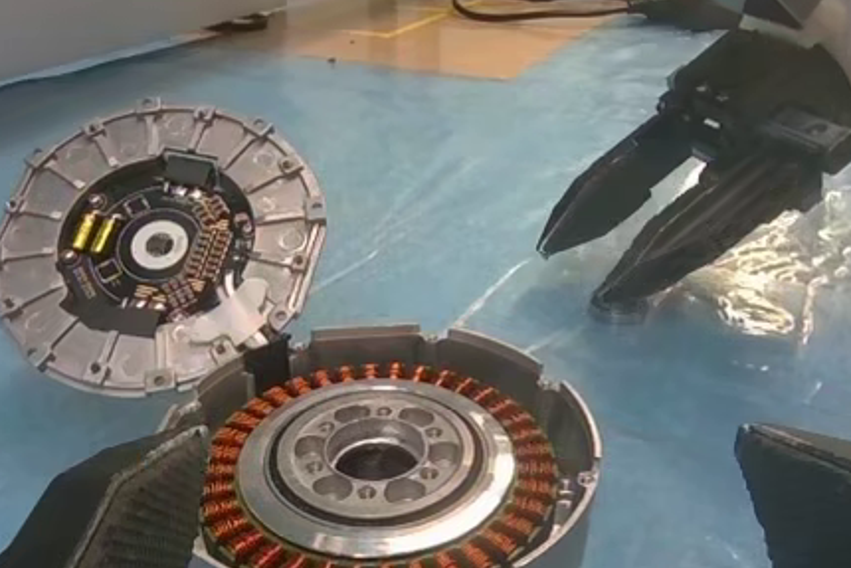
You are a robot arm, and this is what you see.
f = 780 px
1. How far away from the viewer does the flanged plate seen at (155,248) sit?
a. 41.4 centimeters
b. 21.4 centimeters
b
2. Ignore everything else; how wide is the flanged plate seen at (155,248)?
a. 15.7 centimeters
b. 9.1 centimeters
c. 5.3 centimeters
d. 3.1 centimeters
b
